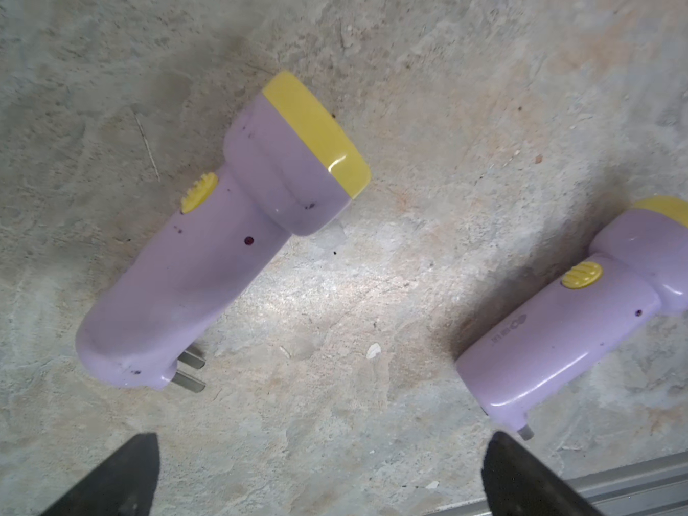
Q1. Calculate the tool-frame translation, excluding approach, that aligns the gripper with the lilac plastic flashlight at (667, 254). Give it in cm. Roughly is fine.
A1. Right 15 centimeters and up 2 centimeters.

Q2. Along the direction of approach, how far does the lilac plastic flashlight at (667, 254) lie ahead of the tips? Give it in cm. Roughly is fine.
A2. Around 7 centimeters.

